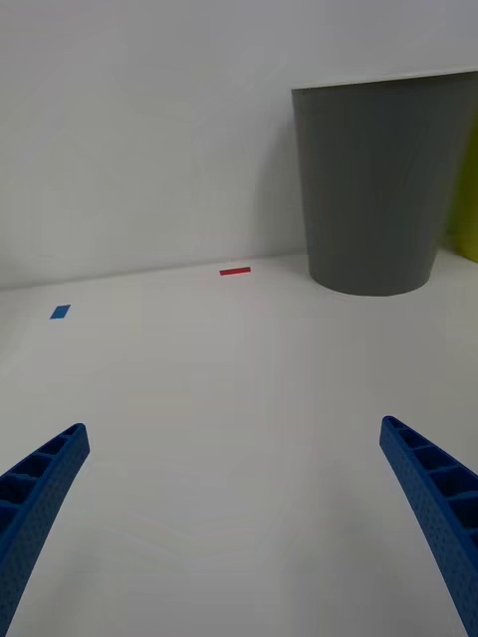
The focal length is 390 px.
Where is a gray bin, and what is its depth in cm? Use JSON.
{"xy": [378, 182], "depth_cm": 40.1}
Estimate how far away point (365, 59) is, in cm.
50.2
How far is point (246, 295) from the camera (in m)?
0.511
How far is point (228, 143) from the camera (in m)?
0.532
